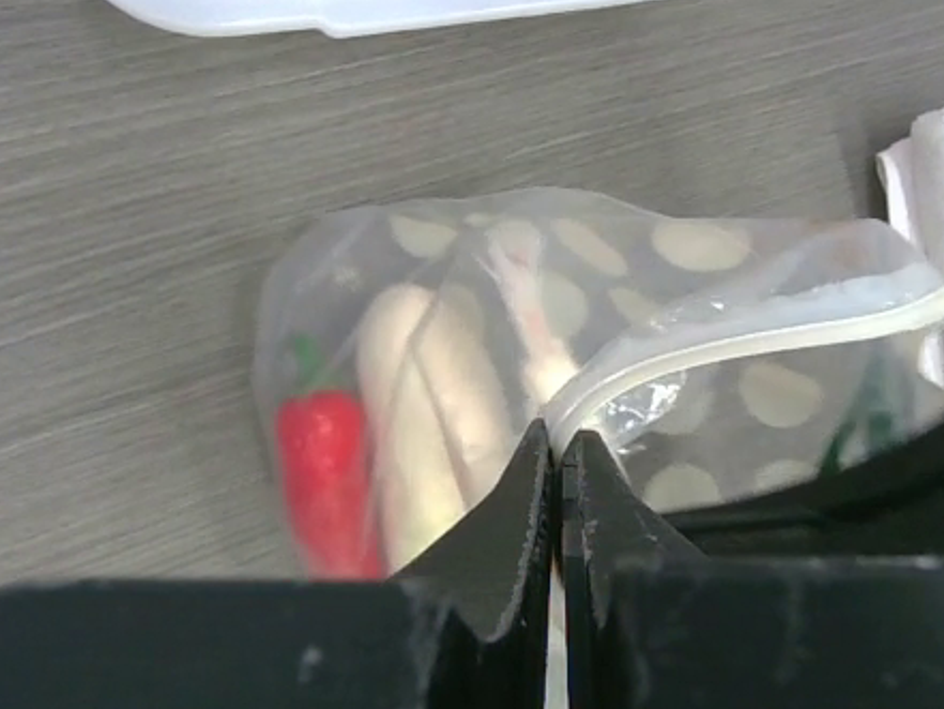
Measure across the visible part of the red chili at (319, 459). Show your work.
Physical size ≈ 3.1 cm
Edges: (282, 464), (365, 454)
Apparent size = √((365 − 282)² + (464 − 454)²) = 84 px
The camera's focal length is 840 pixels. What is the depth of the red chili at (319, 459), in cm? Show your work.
Distance from the camera = focal length × physical size ÷ apparent size = 840 × 3.1 ÷ 84 = 31.0 cm
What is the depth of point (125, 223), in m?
0.307
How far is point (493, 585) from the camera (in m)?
0.081
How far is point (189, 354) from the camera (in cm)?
31.3
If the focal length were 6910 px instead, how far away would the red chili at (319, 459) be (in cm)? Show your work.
Distance from the camera = focal length × physical size ÷ apparent size = 6910 × 3.1 ÷ 84 = 255.0 cm
